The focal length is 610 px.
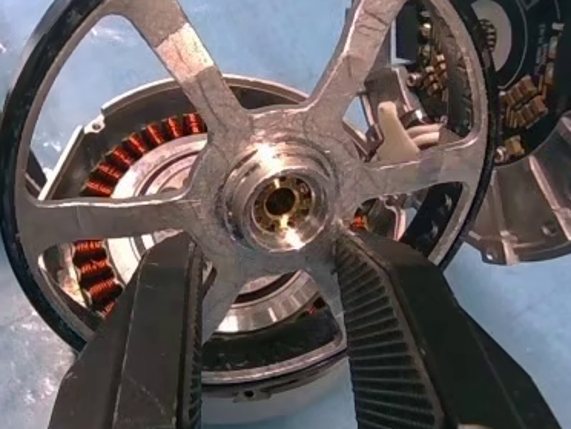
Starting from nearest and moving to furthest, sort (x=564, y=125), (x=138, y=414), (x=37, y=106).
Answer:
(x=138, y=414)
(x=37, y=106)
(x=564, y=125)

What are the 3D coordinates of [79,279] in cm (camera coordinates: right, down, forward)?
(-4.3, 1.4, 12.3)

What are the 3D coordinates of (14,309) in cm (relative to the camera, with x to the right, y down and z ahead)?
(-7.7, 2.7, 16.6)

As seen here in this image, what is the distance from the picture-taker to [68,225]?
0.304ft

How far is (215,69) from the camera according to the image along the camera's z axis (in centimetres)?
8.8

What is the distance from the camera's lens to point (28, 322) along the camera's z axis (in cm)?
16.5

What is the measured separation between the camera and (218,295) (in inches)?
3.95

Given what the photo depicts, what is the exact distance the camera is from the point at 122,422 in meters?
0.061

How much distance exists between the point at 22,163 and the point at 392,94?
0.239 feet

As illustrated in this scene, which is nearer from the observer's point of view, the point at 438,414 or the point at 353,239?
the point at 438,414

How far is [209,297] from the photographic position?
9.9 cm

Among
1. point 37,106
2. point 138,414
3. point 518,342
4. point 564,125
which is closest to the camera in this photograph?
point 138,414

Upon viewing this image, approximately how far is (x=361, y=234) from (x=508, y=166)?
5.8 centimetres

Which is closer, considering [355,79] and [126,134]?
[355,79]

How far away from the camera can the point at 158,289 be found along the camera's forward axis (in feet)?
0.253

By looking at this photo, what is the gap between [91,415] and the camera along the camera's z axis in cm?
6.1

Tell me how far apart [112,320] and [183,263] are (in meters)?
0.013

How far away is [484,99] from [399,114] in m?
0.017

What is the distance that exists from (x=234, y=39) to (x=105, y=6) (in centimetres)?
16.5

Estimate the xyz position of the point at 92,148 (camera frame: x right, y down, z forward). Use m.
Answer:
(-0.046, -0.016, 0.139)

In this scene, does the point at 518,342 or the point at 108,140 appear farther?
the point at 518,342

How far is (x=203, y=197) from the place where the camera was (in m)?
0.093
